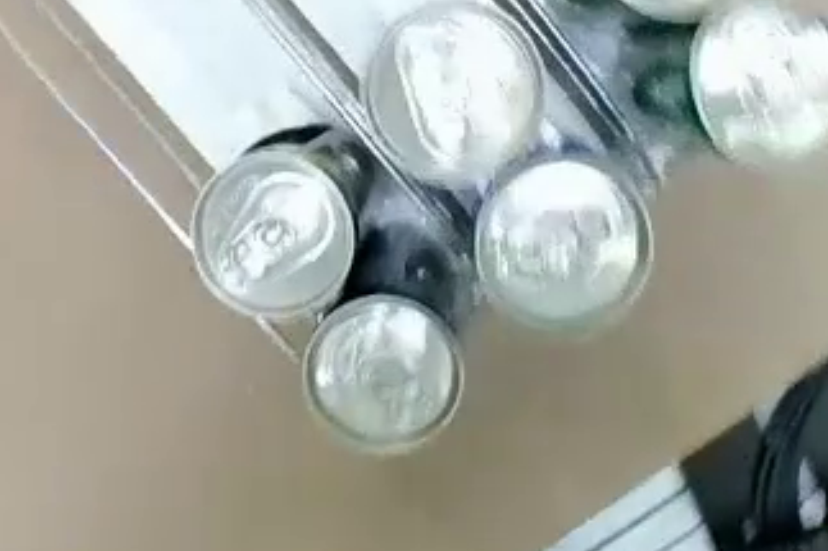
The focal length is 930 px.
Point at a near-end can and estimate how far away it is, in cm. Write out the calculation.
Pixel: (452, 90)
Edge pixels: (408, 13), (504, 165)
Span in pixels = sqrt((504 - 408)**2 + (165 - 13)**2) = 180 px
Actual span ~ 5.1 cm
Depth = focal length * actual span / span in pixels = 930 * 5.1 / 180 = 26.4 cm
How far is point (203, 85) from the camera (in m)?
0.378
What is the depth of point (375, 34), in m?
0.369
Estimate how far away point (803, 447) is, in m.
0.583
